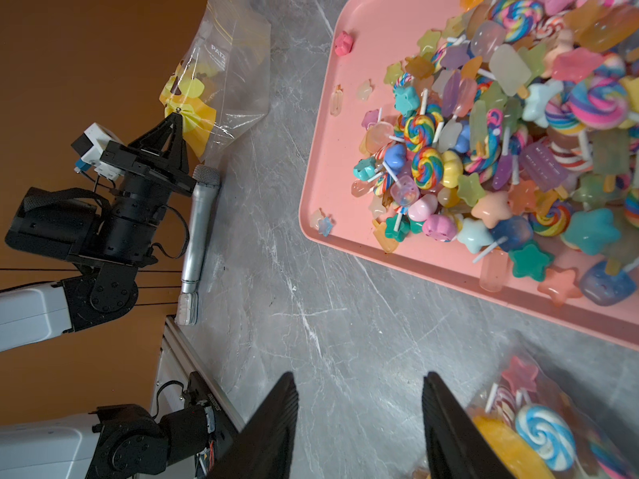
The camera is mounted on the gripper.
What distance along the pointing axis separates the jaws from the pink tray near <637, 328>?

Roughly 1.8 in.

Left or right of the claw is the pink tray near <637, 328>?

Right.

